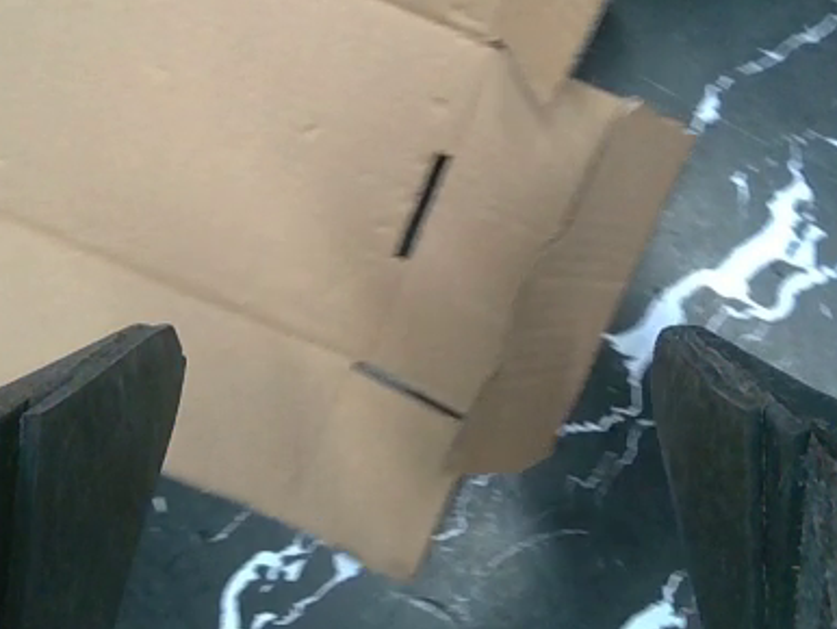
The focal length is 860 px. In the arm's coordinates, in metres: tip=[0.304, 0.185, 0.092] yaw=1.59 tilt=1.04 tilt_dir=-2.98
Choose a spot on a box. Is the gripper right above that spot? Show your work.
Box: at (185, 22)
Going straight down, the gripper lands at: (477, 352)
Error right in the image ≈ -0.068 m
Error up in the image ≈ 0.081 m
Image right, in the arm's axes = (cos(yaw), sin(yaw)) = (cos(1.59), sin(1.59)) = (-0.019, 1.000)
Image up, in the arm's axes = (-sin(yaw), cos(yaw)) = (-1.000, -0.019)
Move = error right * image right + error up * image up = -0.068 * (-0.019, 1.000) + 0.081 * (-1.000, -0.019) = (-0.080, -0.070) m
Goal = tip + move = (0.304, 0.185) + (-0.080, -0.070) = (0.224, 0.115) m
Distance to move = sqrt((-0.080)^2 + (-0.070)^2) = 0.106 m
Lined up (within 0.02 m)? 0.106 >= 0.02, so no
